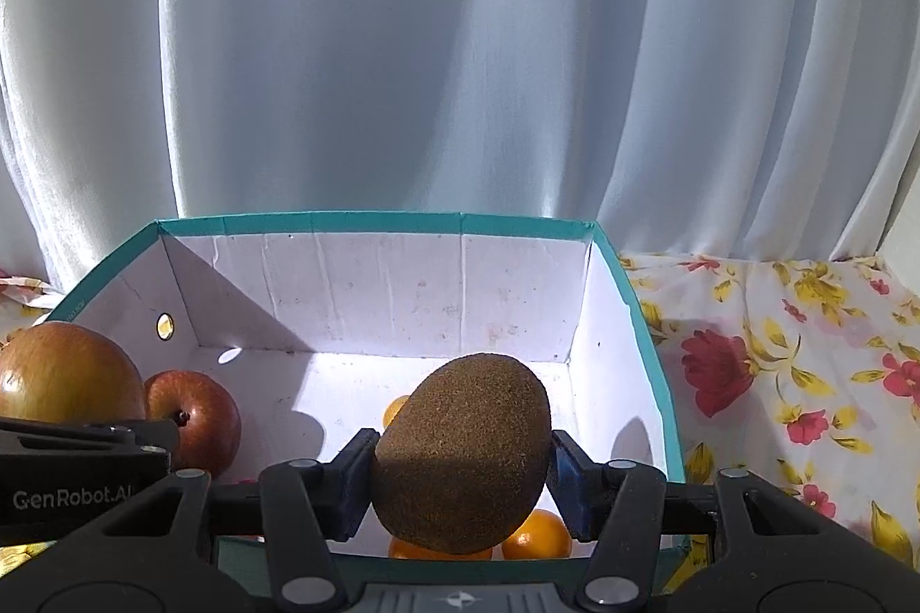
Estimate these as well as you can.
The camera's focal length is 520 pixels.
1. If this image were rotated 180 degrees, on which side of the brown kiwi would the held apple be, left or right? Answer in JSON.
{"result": "right"}
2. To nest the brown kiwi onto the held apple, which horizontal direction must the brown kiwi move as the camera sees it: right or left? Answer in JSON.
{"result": "left"}
